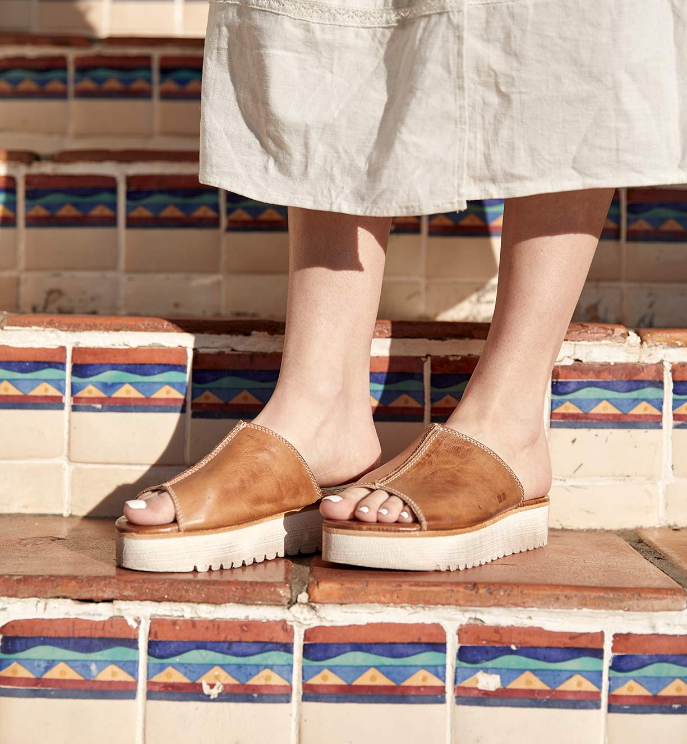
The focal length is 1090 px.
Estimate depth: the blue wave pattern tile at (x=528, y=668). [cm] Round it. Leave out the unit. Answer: 113
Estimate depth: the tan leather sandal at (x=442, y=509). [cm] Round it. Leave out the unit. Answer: 116
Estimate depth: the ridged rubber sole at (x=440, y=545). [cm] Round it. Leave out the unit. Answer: 116
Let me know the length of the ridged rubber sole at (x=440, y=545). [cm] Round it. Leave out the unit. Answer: 24
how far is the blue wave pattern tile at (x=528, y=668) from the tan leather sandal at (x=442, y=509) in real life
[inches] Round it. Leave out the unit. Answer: 7
